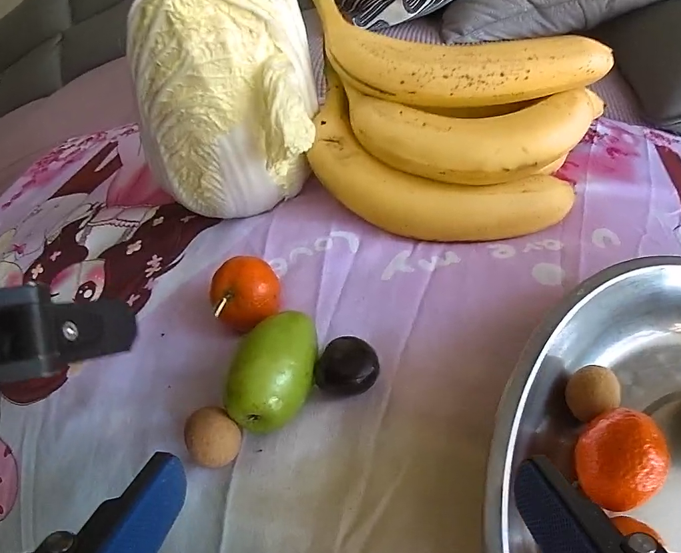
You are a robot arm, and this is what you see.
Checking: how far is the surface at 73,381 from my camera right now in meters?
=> 0.208 metres from the camera.
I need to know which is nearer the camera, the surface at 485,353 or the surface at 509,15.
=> The surface at 485,353 sits closer.
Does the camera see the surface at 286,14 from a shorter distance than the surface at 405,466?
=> No.
